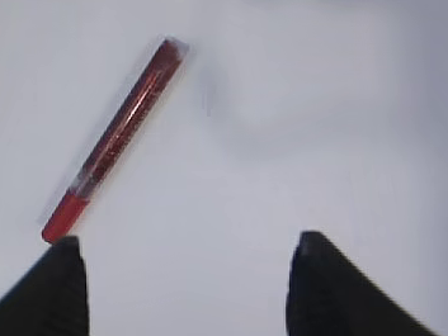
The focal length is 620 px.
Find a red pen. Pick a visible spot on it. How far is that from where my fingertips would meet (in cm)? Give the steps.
Where the fingertips would meet: at (183, 251), depth ≈ 12.1 cm
Red pen: at (117, 141), depth ≈ 32.9 cm
Forward = object depth - fingertip depth = 32.9 - 12.1 = 20.8 cm
Right of the fingertips ≈ -3.7 cm
Down from the fingertips ≈ -1.5 cm
Total distance = √(forward² + right² + down²) = √(20.8² + (-3.7)² + (-1.5)²) = 21.2 cm
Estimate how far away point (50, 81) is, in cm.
34.5
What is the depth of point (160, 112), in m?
0.334
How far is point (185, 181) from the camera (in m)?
0.336
